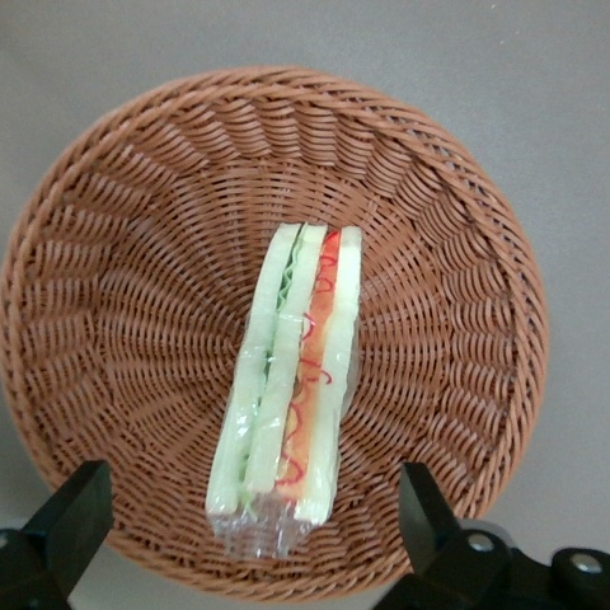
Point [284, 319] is 7.7 cm above the table.
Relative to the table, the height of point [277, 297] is 6.8 cm.
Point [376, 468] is 1.5 cm above the table.
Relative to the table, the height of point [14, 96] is 0.0 cm.
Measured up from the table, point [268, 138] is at 2.6 cm.
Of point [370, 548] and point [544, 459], point [544, 459] is lower.
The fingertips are 15.3 cm off the table.
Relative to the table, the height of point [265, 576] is 4.8 cm.
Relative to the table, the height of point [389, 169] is 3.3 cm.
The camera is 30.1 cm above the table.
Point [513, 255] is 5.6 cm above the table.
